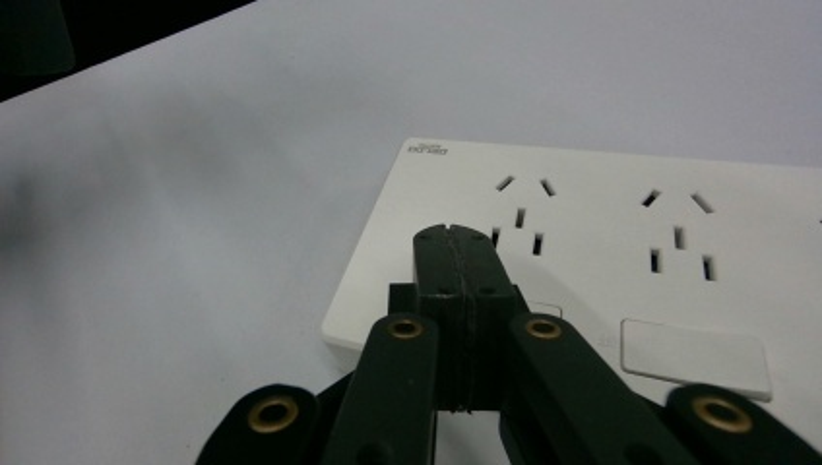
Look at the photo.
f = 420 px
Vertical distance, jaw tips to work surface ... 3.5 cm
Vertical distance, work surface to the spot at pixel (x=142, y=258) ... 0.0 cm
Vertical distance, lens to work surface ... 12.7 cm
